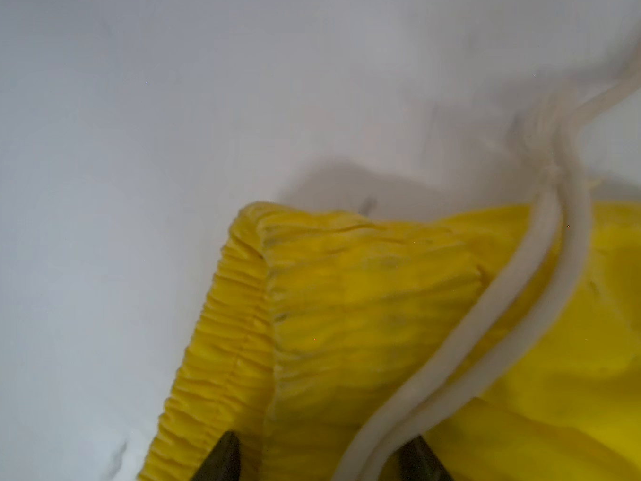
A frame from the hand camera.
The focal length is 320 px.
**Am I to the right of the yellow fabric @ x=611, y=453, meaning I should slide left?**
no

